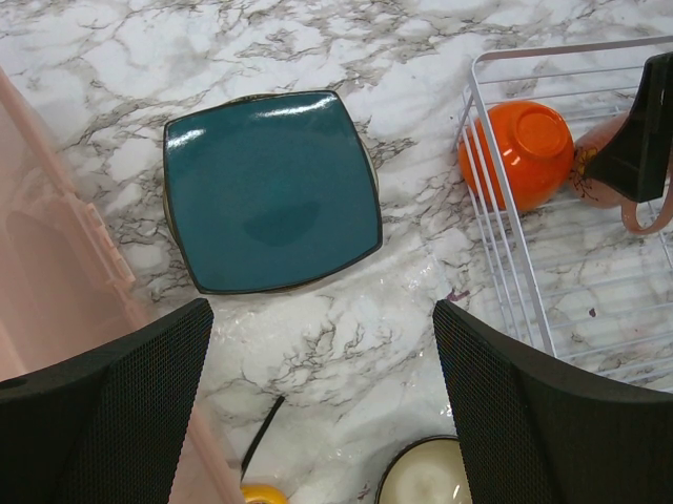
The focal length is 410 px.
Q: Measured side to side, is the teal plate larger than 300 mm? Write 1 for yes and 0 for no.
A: 0
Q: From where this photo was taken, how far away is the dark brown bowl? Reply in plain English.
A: About 371 mm.
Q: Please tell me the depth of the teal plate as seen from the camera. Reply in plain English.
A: 382 mm or so.
